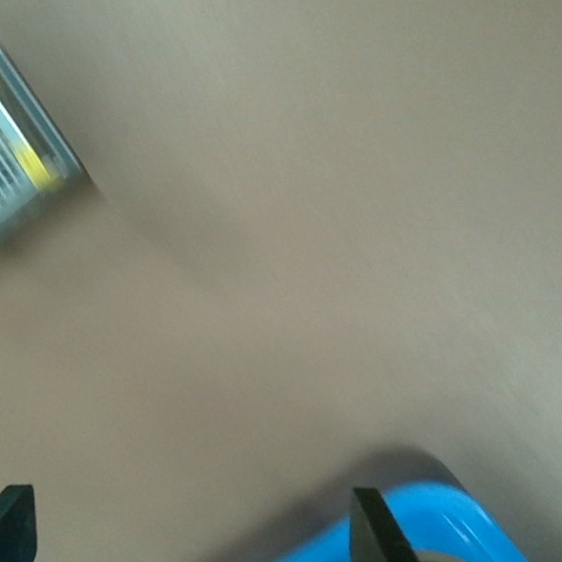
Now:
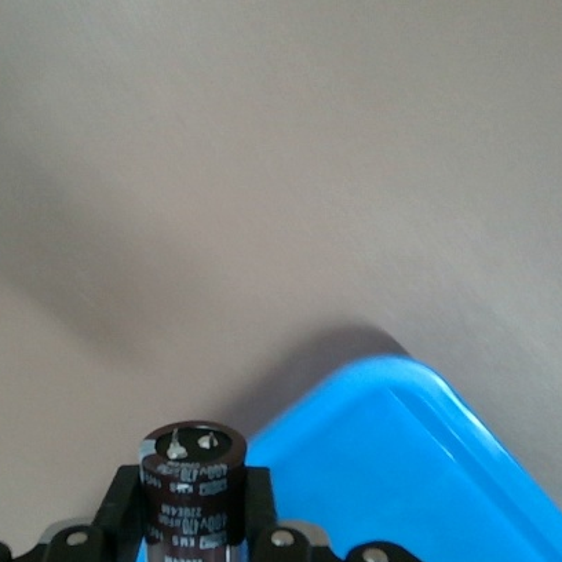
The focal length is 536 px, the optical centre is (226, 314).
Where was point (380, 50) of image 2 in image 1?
[443, 237]
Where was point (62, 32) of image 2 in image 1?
[188, 209]
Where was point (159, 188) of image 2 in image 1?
[254, 330]
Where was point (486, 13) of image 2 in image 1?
[533, 213]
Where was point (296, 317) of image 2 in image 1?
[360, 440]
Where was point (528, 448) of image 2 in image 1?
out of view
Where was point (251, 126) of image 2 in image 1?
[332, 288]
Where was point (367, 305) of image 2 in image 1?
[421, 435]
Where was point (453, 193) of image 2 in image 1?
[500, 351]
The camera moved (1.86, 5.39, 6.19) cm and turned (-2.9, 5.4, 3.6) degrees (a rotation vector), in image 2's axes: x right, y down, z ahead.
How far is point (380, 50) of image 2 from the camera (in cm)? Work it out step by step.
Same point in image 1: (443, 237)
Lens distortion: small
Corrected for the turn = (443, 237) rotated by (2.9, -5.4, -3.6) degrees = (382, 200)
Parallax in y = 200 − 50 = 150 px
Pixels from centre = 200 − 314 = -114 px
Depth = (focal length × move down − pixels from centre × move ahead) / parallax = (536 × 5.39 − (-114) × 6.19) / 150 = (2889.04 − (-705.66)) / 150 = 3594.7 / 150 = 24.0 cm
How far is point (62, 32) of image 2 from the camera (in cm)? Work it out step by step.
Same point in image 1: (188, 209)
Lens distortion: small
Corrected for the turn = (188, 209) rotated by (2.9, -5.4, -3.6) degrees = (128, 183)
Parallax in y = 183 − 32 = 151 px
Pixels from centre = 183 − 314 = -131 px
Depth = (focal length × move down − pixels from centre × move ahead) / parallax = (536 × 5.39 − (-131) × 6.19) / 151 = (2889.04 − (-810.89)) / 151 = 3699.93 / 151 = 24.5 cm
